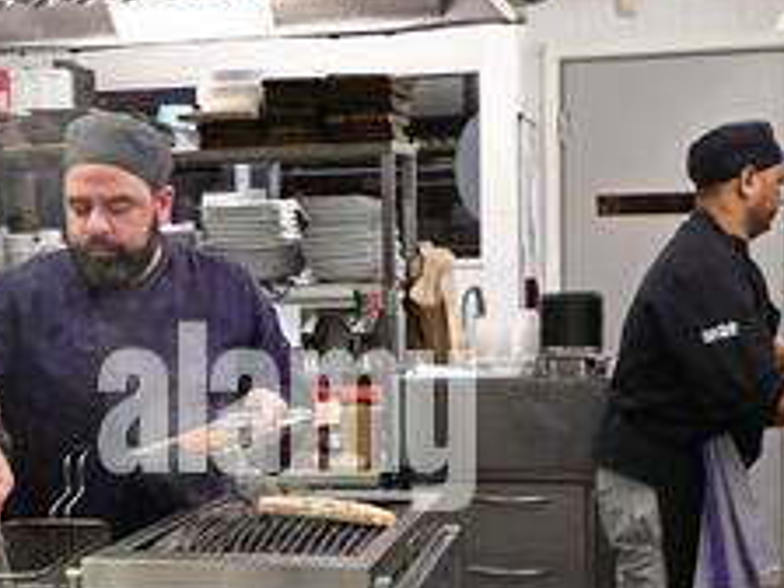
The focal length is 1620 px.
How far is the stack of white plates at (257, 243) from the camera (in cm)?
443.0
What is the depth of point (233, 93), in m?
4.43
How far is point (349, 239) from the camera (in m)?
4.50
